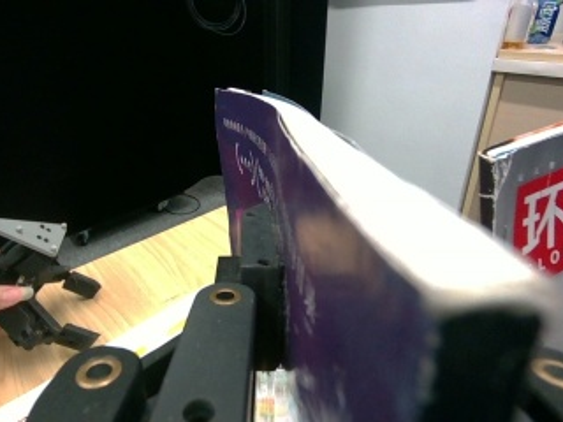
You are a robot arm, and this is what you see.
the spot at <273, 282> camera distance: 0.1 metres.
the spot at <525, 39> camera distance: 1.3 metres.
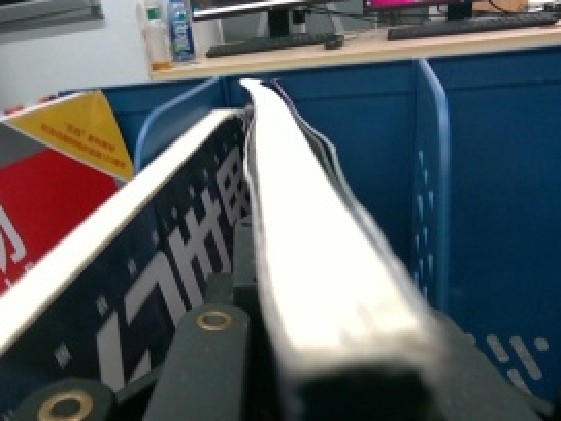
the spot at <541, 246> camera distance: 0.2 metres.
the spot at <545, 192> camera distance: 0.2 metres.
